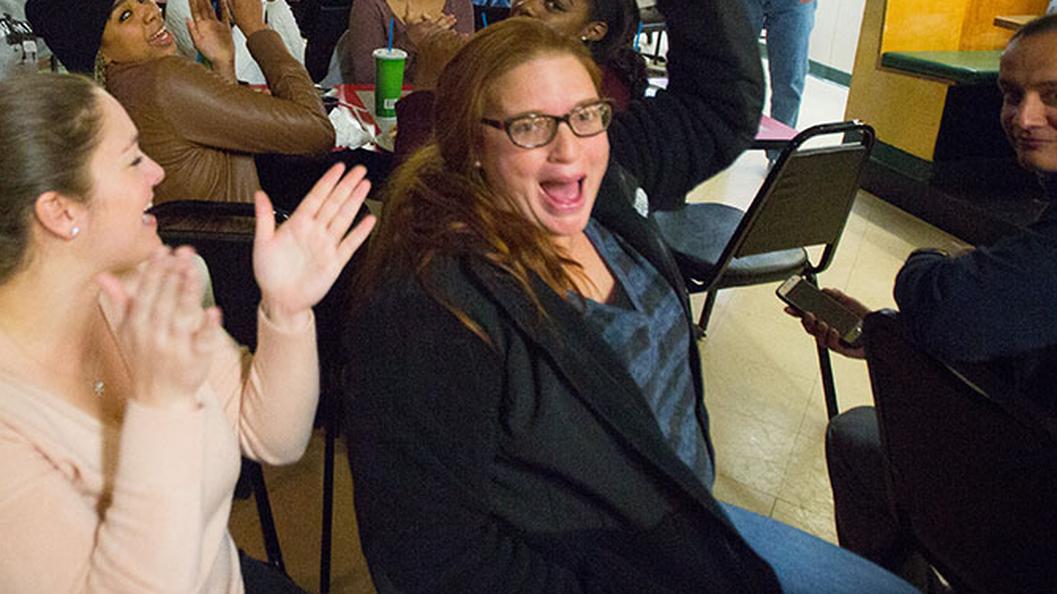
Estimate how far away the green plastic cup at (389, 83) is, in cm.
305.1
